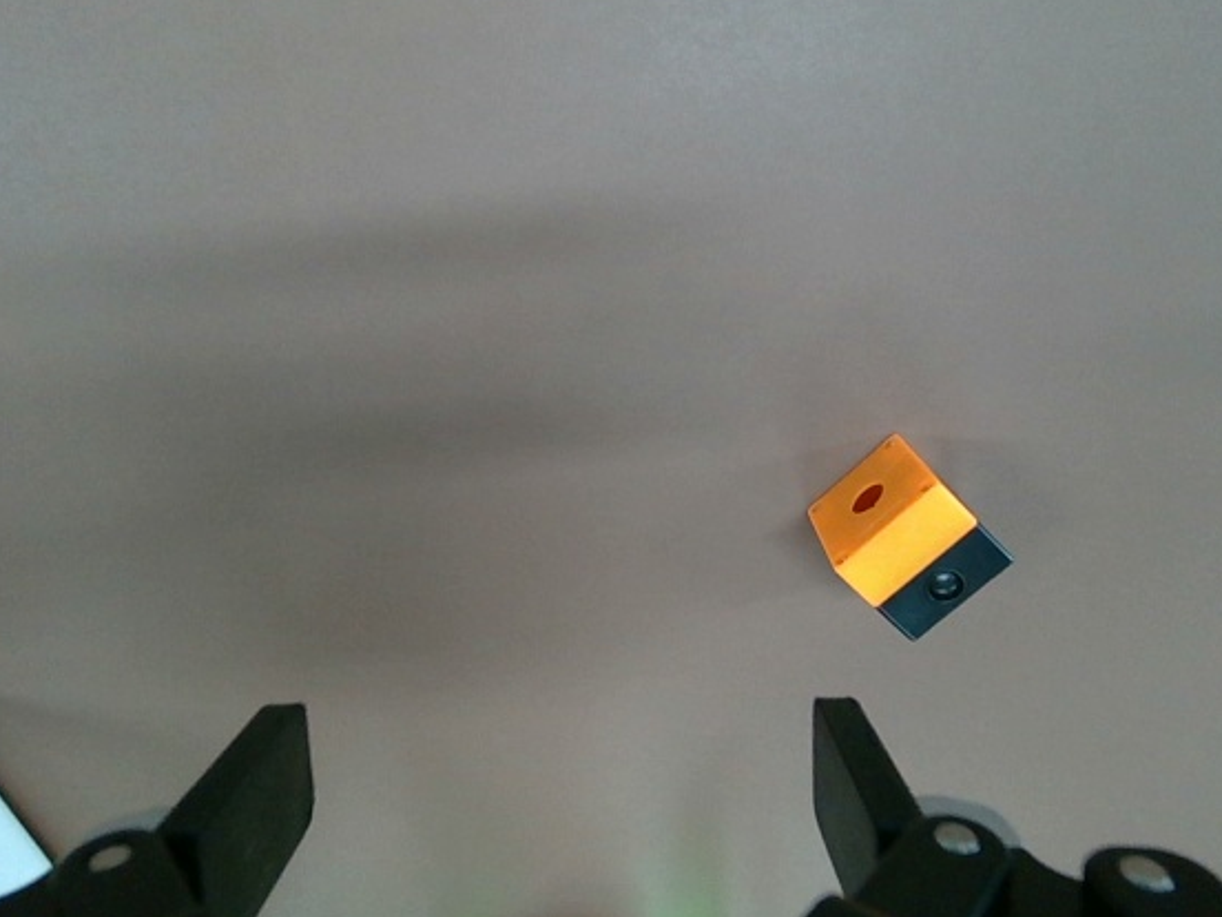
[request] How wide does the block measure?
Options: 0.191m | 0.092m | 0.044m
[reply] 0.092m
